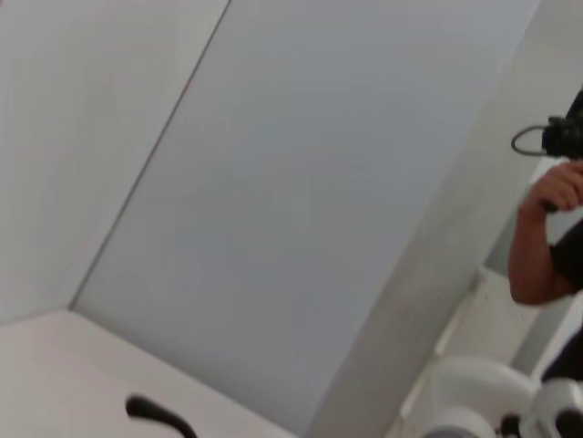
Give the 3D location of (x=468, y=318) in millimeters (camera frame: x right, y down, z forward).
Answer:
(472, 249, 1438)

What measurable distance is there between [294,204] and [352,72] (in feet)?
0.639

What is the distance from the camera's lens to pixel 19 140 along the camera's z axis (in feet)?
1.691

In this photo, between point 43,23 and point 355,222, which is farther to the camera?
point 355,222

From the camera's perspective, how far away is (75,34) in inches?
20.03

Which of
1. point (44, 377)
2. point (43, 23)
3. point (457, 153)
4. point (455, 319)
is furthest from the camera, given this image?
point (455, 319)

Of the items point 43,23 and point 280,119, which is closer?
point 43,23

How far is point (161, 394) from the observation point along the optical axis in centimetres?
70.8

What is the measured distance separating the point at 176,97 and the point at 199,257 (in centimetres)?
22.6

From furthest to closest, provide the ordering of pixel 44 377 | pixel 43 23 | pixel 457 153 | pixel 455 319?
pixel 455 319
pixel 457 153
pixel 44 377
pixel 43 23

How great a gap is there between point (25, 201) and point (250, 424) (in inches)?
15.97

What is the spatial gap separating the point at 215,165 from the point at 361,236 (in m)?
0.226

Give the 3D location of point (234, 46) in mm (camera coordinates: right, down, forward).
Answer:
(-69, -238, 755)

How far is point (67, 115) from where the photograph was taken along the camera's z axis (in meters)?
0.564

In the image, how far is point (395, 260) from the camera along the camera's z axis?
77.2cm

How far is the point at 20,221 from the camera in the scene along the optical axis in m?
0.588

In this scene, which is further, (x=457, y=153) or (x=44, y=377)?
(x=457, y=153)

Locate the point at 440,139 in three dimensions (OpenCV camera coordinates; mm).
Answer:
(210, -111, 755)

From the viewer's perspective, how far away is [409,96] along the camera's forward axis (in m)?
0.751

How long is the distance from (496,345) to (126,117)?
1148mm

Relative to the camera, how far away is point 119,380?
2.267 feet

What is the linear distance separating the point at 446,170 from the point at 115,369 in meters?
0.509

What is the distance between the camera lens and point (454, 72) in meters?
0.746
